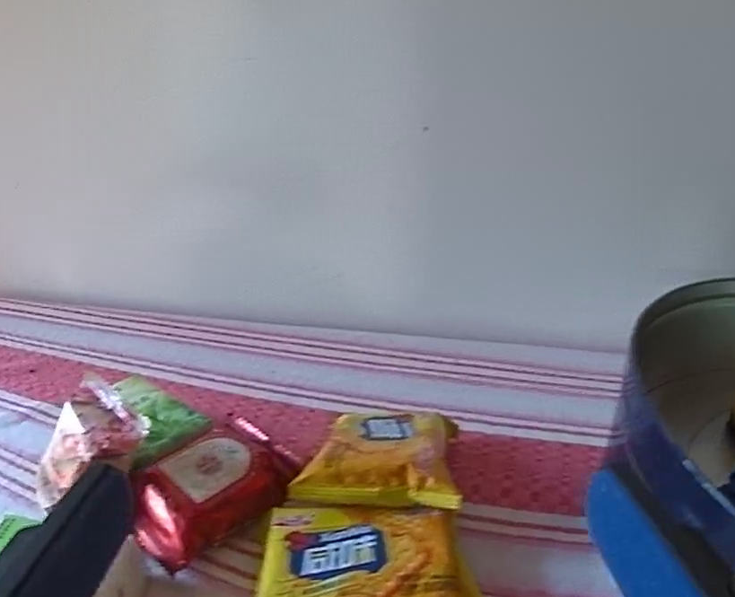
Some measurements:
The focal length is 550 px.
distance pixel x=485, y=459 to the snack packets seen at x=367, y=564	98 millimetres
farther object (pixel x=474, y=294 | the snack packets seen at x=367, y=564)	Pixel x=474, y=294
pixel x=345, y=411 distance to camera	295 millimetres
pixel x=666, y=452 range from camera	155 millimetres
